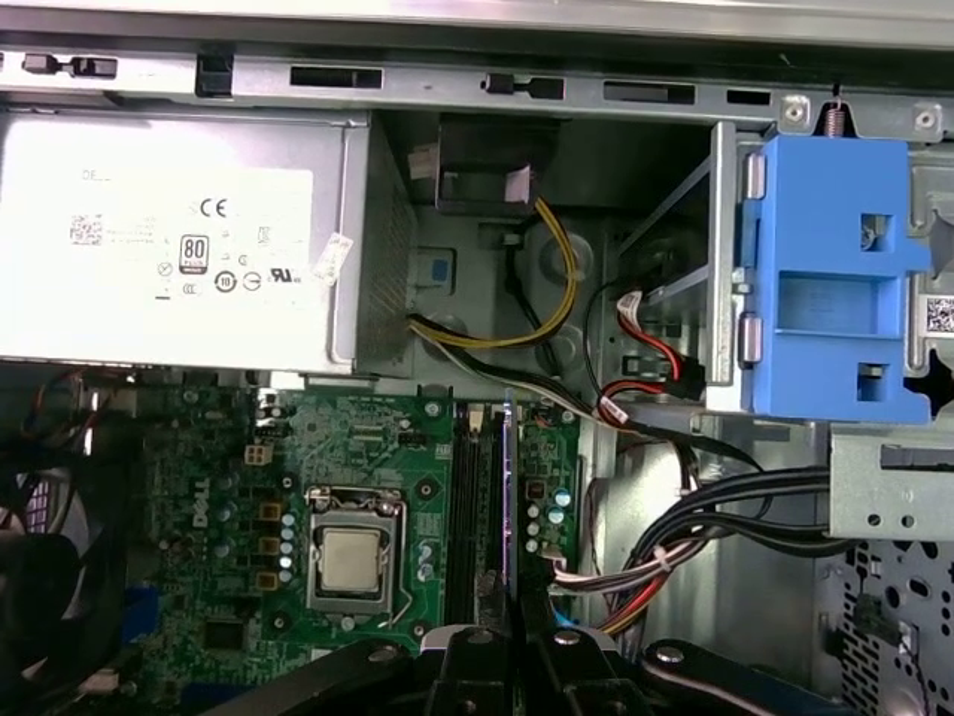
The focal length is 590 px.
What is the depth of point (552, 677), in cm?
9.5
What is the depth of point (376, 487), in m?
0.317
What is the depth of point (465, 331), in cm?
33.1
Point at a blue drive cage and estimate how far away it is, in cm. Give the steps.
Pixel: (836, 257)
Edges: (834, 139), (834, 419)
Size in pixels = 419 - 139 = 280 px
Actual size ≈ 8.0 cm
Depth = focal length * actual size / size in pixels = 590 * 8.0 / 280 = 16.9 cm
